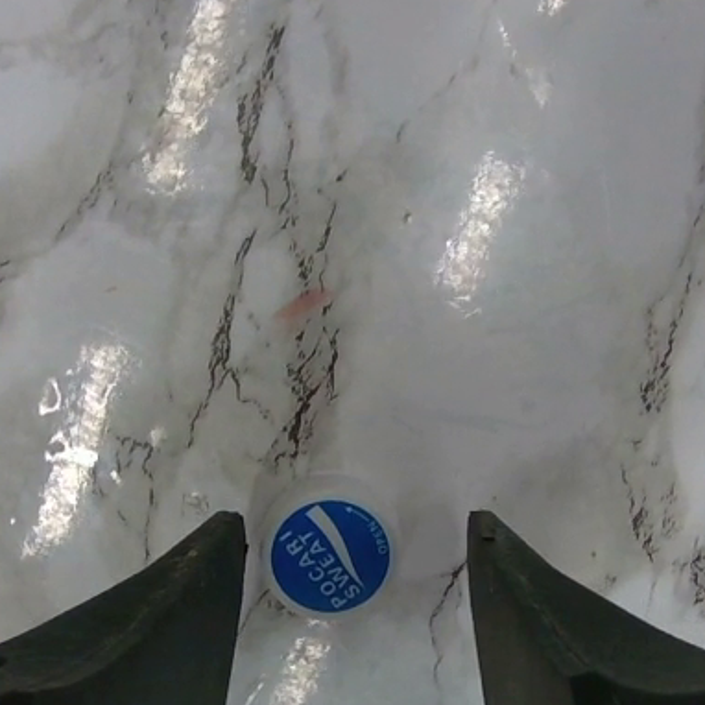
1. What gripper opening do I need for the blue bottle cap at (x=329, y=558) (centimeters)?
About 2.5 cm across.
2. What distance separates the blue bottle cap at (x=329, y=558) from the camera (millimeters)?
Around 149 mm.
